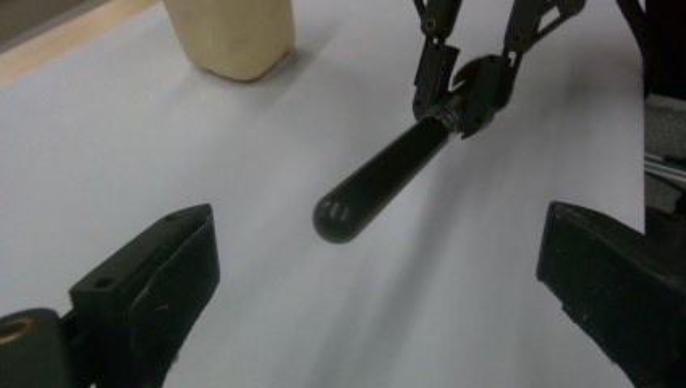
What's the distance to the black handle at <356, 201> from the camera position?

Looks like 111 mm.

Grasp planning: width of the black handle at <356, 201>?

Looks like 15 mm.

